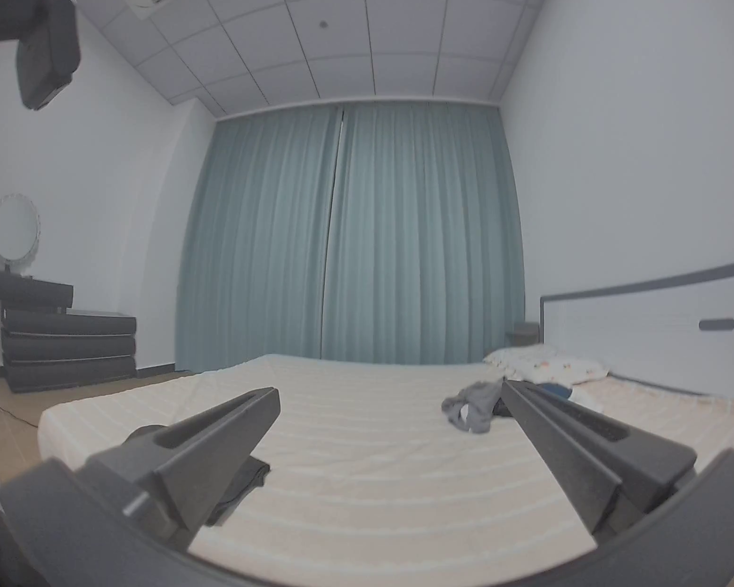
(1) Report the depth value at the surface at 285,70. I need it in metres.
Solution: approximately 1.71m
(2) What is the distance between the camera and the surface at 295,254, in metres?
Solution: approximately 2.07m
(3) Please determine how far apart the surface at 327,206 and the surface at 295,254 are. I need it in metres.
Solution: approximately 0.51m
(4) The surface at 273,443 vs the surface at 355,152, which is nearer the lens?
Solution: the surface at 273,443
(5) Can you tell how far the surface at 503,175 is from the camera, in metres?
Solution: approximately 1.92m
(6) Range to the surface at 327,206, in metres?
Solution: approximately 2.07m
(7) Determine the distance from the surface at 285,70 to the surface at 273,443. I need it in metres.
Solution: approximately 2.78m
